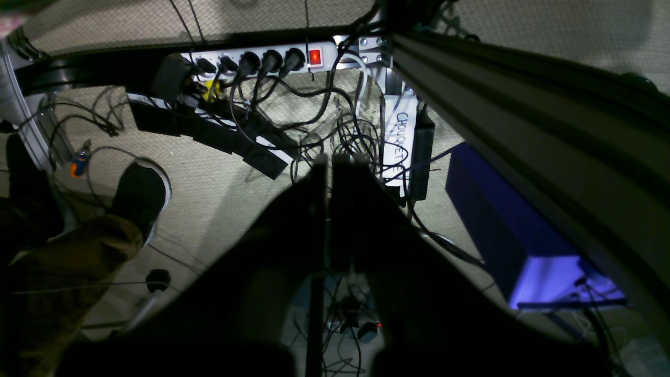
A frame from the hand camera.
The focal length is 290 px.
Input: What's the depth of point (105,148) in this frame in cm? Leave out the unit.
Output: 65.6
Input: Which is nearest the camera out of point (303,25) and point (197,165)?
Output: point (303,25)
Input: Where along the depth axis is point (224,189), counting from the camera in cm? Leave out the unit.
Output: 70.7
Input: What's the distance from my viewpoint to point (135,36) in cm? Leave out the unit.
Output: 52.0
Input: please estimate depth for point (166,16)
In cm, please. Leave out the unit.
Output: 49.9
